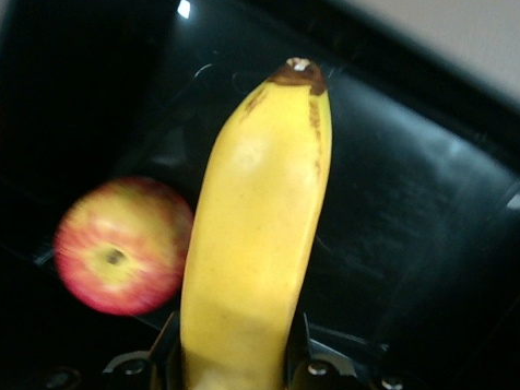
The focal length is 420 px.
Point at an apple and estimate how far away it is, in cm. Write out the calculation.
Location: (122, 237)
Edge pixels: (108, 312), (133, 177)
Apparent size = √((133 - 108)² + (312 - 177)²) = 137 px
Physical size ≈ 7.4 cm
Depth = focal length × physical size / apparent size = 420 × 7.4 / 137 = 22.7 cm
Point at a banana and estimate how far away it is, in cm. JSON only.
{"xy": [266, 175], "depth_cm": 10.8}
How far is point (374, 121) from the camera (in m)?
0.251
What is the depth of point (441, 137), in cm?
25.1
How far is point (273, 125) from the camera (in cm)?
10.7
